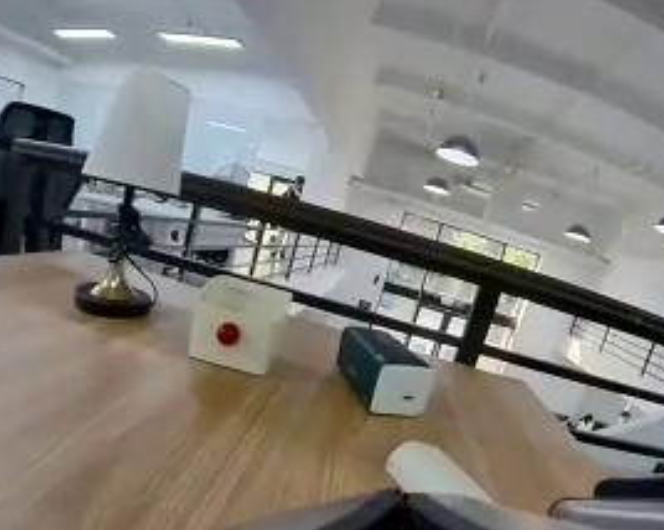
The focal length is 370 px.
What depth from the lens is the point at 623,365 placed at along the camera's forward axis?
4527mm

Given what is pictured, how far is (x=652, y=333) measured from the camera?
0.780 m

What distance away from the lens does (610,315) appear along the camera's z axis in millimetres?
802

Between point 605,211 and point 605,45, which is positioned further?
point 605,211

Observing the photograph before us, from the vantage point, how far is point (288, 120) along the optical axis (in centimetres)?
512.2

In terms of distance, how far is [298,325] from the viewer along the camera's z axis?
788 millimetres

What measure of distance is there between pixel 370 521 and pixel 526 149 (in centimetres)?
605.1

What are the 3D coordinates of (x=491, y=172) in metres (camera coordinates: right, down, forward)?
(2.493, -1.531, 5.561)

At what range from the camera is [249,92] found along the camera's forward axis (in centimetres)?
502.0

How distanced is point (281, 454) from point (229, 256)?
3.015 m

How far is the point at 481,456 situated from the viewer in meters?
0.408

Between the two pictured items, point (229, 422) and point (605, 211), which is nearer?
point (229, 422)

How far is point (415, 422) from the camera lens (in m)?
0.470

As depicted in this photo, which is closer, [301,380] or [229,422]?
[229,422]

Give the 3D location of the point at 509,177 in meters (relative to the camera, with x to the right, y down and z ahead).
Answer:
(2.760, -1.457, 5.481)

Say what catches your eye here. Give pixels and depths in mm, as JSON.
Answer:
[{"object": "block", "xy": [434, 474], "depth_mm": 312}]

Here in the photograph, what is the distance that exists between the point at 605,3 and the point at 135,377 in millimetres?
4105

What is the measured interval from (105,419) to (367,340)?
0.360 m
